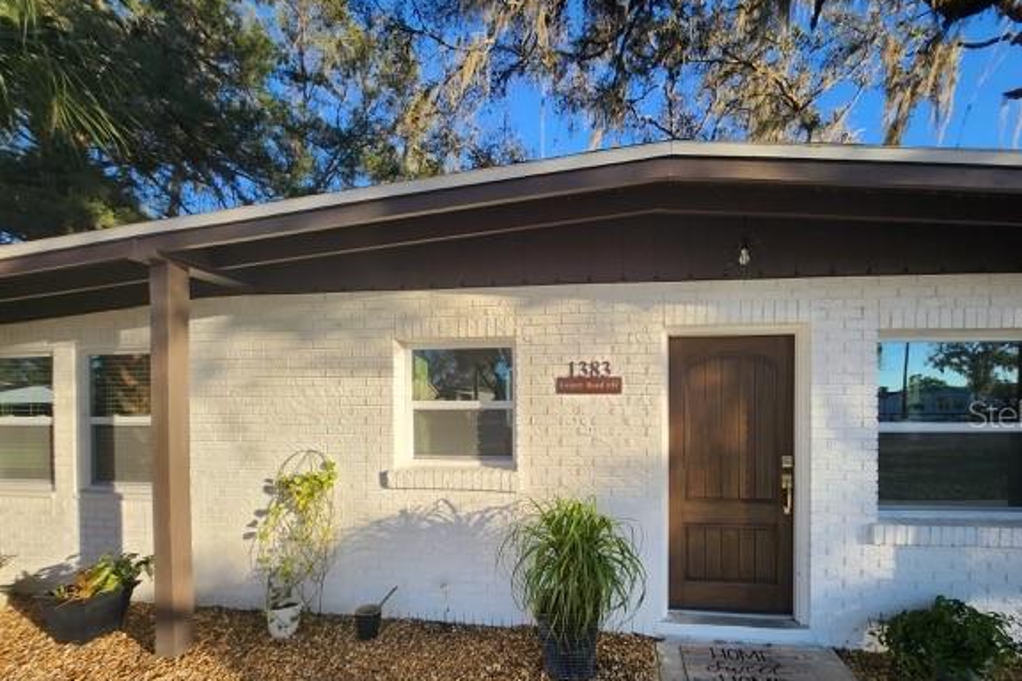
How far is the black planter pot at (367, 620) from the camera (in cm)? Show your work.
Endpoints: (367, 604), (367, 640)
Real span ≈ 26.9 cm
Span in pixels = 640 - 604 = 36 px
Focal length ≈ 550 px
Depth = focal length × real span / span in pixels = 550 × 26.9 / 36 = 411.0 cm
